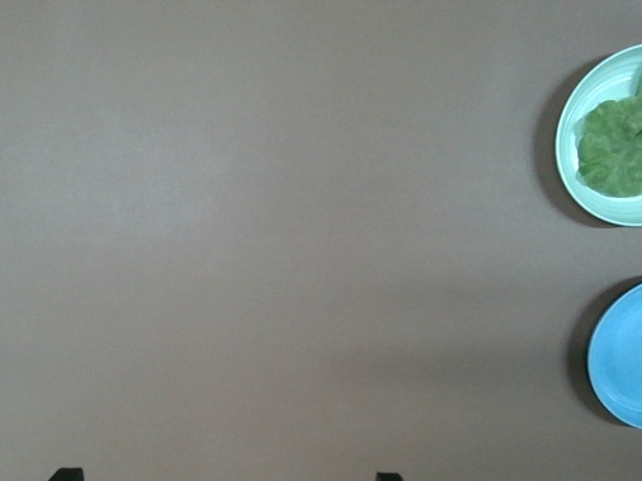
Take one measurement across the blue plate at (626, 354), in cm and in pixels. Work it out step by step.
Real span: about 16.2 cm
Opposite edges: (625, 293), (625, 421)
Apparent span = 421 - 293 = 128 px
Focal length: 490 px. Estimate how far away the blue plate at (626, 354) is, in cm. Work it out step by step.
Depth = focal length * real span / apparent span = 490 * 16.2 / 128 = 62.0 cm
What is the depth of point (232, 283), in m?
0.64
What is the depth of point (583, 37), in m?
0.56
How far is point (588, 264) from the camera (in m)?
0.60
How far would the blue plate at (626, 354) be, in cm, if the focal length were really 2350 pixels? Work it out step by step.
Depth = focal length * real span / apparent span = 2350 * 16.2 / 128 = 297.4 cm
